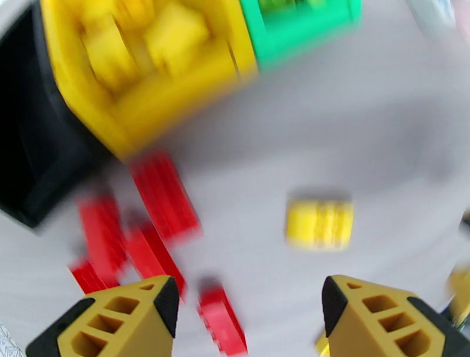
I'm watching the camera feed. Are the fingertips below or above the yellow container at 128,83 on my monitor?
The fingertips appear below the yellow container at 128,83 in the camera image.

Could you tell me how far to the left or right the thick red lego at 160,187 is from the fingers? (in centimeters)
Around 6.2cm left.

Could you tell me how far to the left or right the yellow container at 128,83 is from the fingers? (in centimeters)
Around 9.8cm left.

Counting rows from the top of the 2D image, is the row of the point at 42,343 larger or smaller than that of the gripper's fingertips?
The row number is larger for the point at 42,343.

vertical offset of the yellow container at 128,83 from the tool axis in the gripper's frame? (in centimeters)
You'd move 6.8cm up.

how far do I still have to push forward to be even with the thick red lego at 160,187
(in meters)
Around 0.092m to go.

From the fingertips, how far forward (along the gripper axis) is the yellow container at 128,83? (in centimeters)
Roughly 13.8cm.

